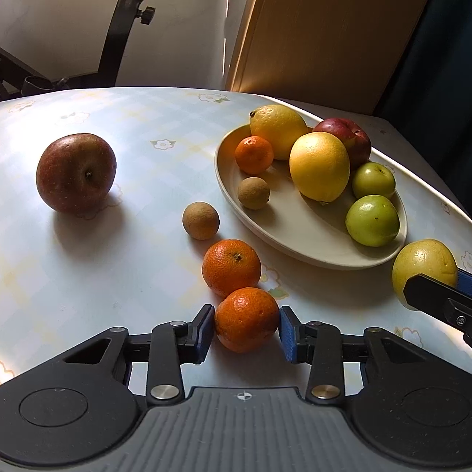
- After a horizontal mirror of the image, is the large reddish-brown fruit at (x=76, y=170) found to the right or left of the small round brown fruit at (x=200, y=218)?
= right
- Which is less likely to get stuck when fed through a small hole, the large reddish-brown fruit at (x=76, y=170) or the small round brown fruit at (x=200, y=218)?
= the small round brown fruit
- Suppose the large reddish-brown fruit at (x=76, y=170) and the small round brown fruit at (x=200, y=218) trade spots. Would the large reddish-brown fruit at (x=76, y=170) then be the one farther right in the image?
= yes
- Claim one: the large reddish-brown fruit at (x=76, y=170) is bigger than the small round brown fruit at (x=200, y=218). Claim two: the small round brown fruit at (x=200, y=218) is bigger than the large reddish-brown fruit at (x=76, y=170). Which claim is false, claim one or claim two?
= claim two
